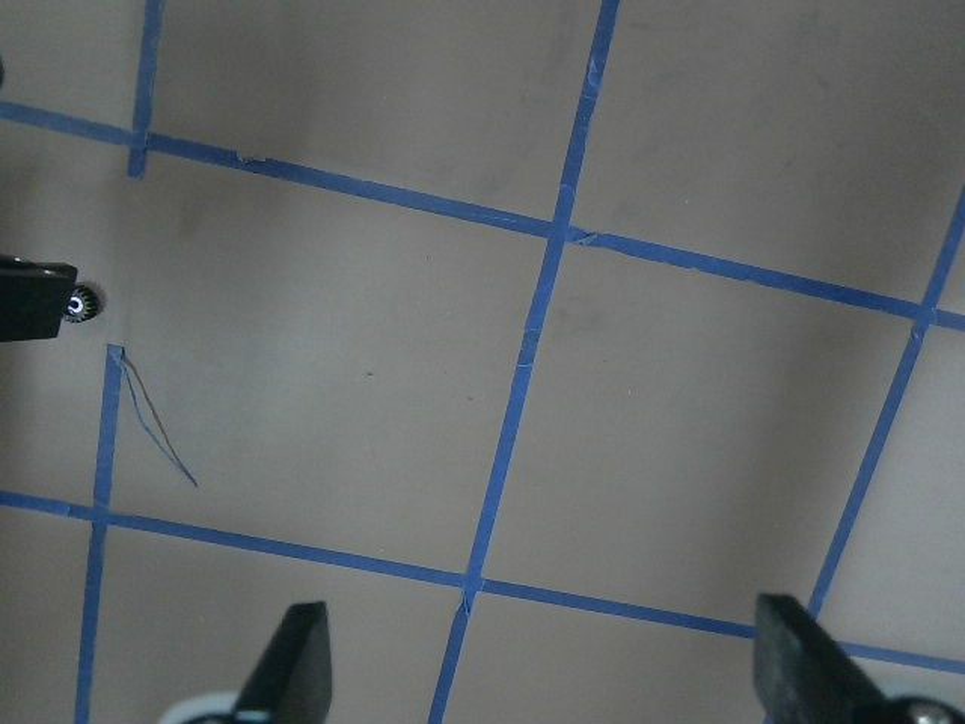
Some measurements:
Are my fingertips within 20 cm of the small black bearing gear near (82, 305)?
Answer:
no
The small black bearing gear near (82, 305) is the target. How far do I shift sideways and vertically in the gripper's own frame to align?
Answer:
left 25.0 cm; up 6.3 cm
